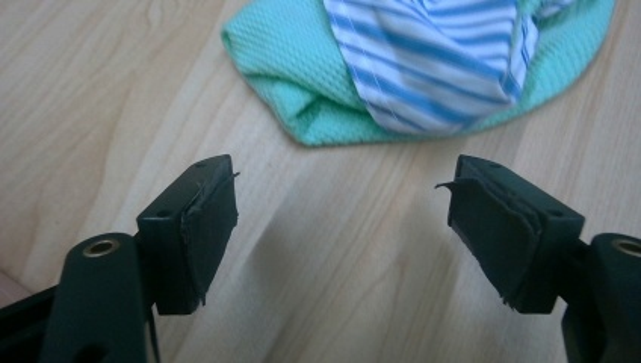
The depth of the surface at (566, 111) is 124 mm.
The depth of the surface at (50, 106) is 146 mm.
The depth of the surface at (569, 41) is 130 mm.
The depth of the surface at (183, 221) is 68 mm.
